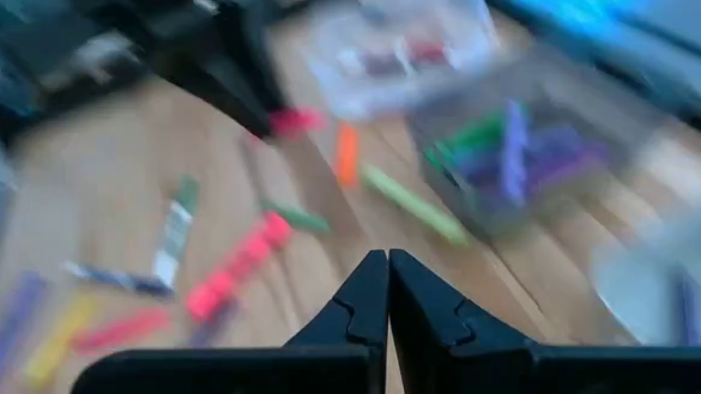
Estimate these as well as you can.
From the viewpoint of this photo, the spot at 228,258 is 0.38 m away.
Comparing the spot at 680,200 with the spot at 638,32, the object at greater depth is the spot at 638,32.
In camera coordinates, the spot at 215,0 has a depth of 0.21 m.
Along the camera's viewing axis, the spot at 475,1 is 0.56 m out.
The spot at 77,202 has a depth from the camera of 0.49 m.
